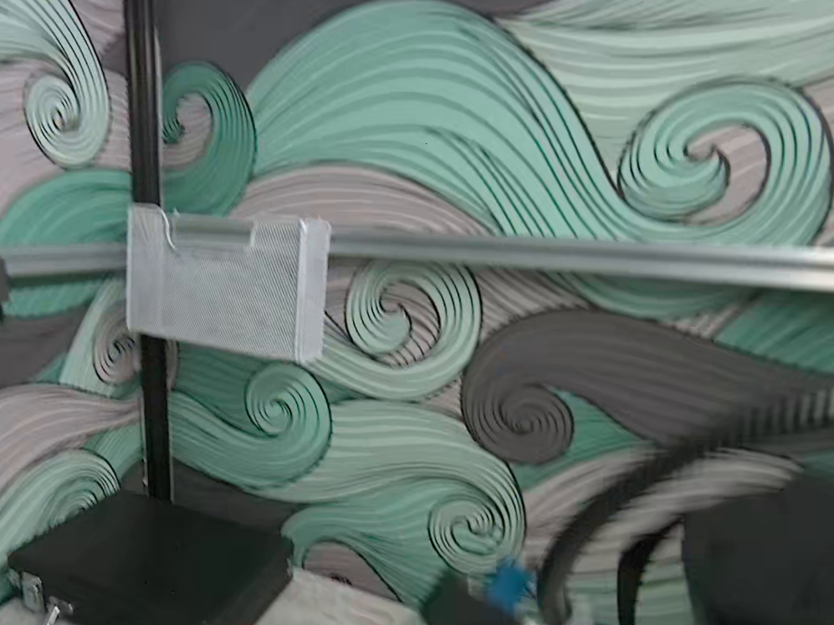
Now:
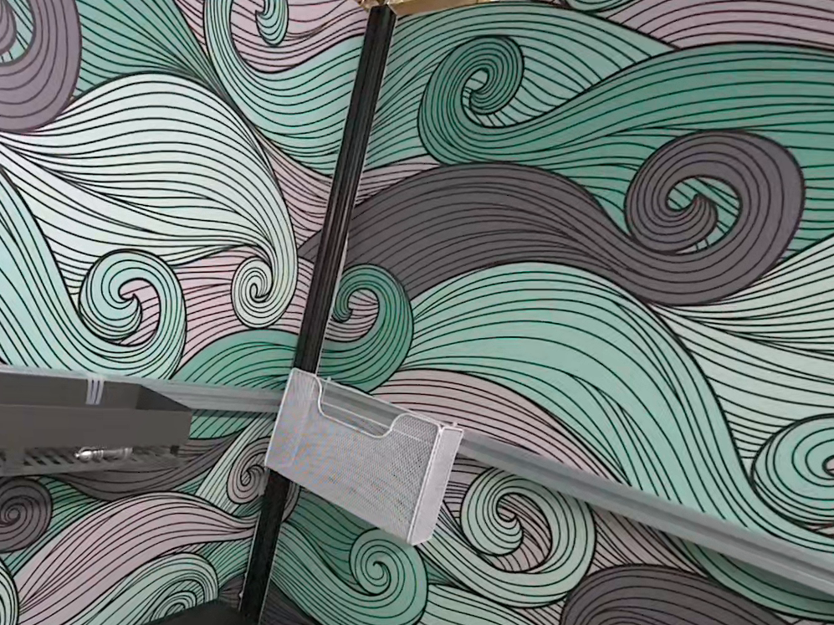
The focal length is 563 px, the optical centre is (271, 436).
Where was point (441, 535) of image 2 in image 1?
[330, 350]
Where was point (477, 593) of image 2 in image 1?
[377, 398]
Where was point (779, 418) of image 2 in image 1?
[637, 111]
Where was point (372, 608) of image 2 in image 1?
[280, 450]
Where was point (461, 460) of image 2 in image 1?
[335, 261]
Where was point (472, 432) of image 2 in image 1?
[341, 228]
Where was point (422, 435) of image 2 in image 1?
[287, 242]
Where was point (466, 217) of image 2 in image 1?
out of view
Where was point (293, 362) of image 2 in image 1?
[131, 202]
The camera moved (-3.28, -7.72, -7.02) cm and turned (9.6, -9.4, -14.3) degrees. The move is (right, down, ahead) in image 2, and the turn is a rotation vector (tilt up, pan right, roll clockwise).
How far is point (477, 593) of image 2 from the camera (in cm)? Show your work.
Match in image 1: (377, 398)
Lens distortion: small, but non-square pixels can throw off triangulation
Depth: about 76.7 cm
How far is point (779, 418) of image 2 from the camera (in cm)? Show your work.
Match in image 1: (637, 111)
Lens distortion: small, but non-square pixels can throw off triangulation
Depth: about 54.9 cm
